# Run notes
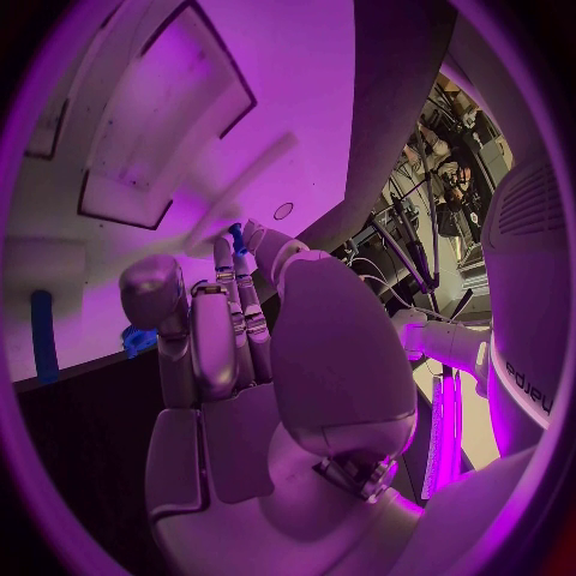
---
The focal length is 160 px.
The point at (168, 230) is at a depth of 9 cm.
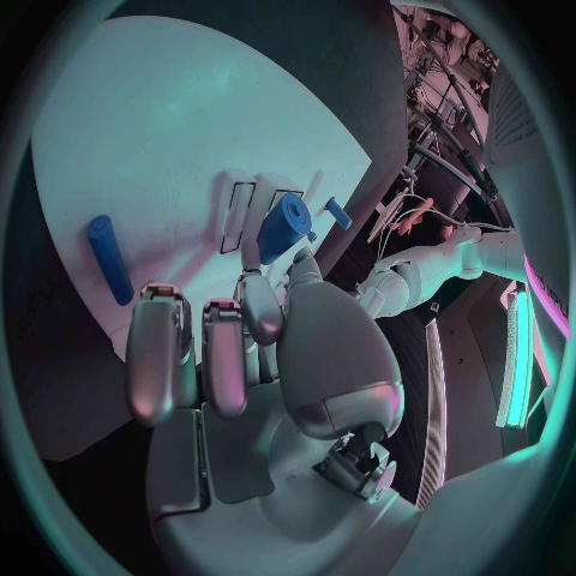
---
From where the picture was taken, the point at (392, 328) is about 162 cm away.
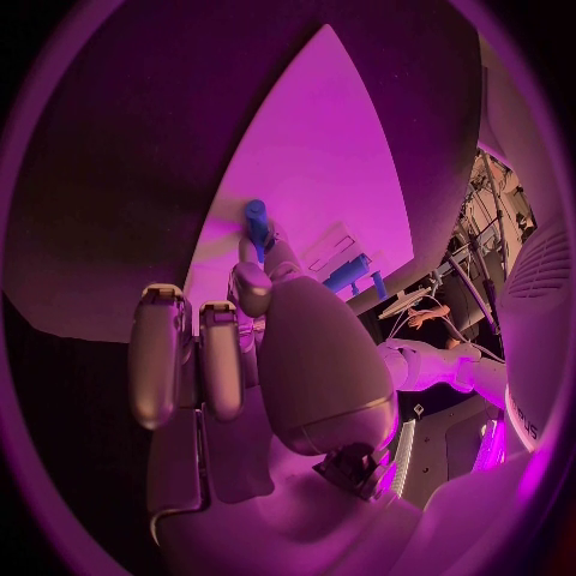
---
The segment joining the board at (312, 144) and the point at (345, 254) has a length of 11 cm.
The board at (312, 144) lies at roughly 8 cm from the camera.
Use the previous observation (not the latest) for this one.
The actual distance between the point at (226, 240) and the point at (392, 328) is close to 205 cm.
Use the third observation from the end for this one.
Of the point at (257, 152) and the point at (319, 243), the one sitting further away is the point at (319, 243).
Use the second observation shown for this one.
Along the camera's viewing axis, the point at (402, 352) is 151 cm out.
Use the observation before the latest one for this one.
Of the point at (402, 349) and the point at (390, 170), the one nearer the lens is the point at (390, 170).
